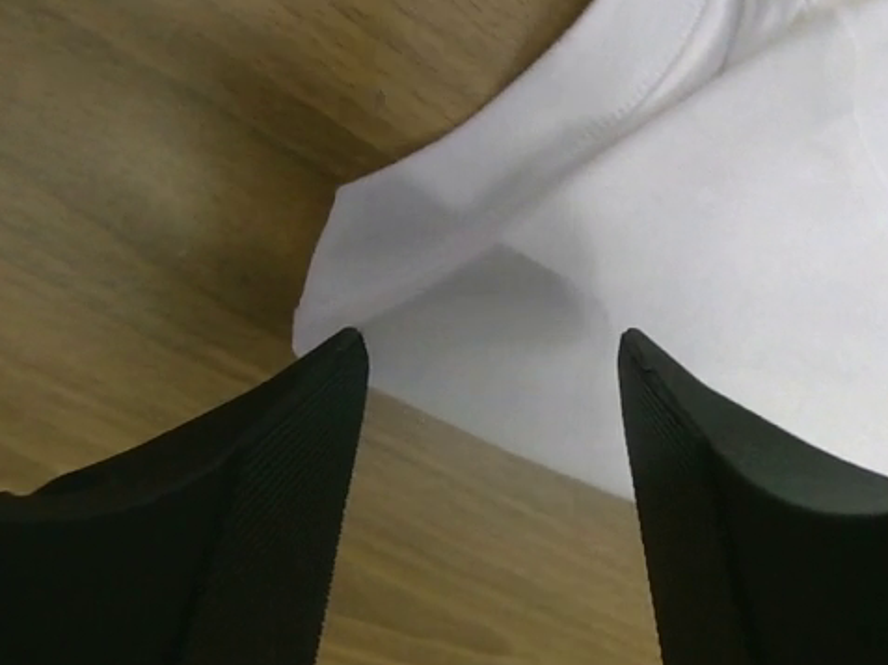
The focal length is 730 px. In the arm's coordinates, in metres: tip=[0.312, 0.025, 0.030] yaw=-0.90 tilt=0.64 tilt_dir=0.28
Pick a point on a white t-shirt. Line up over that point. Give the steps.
White t-shirt: pixel (808, 151)
Going straight down, the gripper lands at: (468, 314)
Offset right in the image ≈ 0.083 m
Offset up in the image ≈ 0.034 m
Image right, in the arm's axes = (cos(yaw), sin(yaw)) = (cos(-0.90), sin(-0.90)) = (0.622, -0.783)
Image up, in the arm's axes = (-sin(yaw), cos(yaw)) = (0.783, 0.622)
Move = offset right · image right + offset up · image up = 0.083 · (0.622, -0.783) + 0.034 · (0.783, 0.622) = (0.078, -0.044) m
Target = tip + move = (0.312, 0.025) + (0.078, -0.044) = (0.390, -0.019) m
Length of the move = √(0.078² + (-0.044)²) = 0.090 m
Already lined up (within 0.02 m)? 0.090 ≥ 0.02, so no
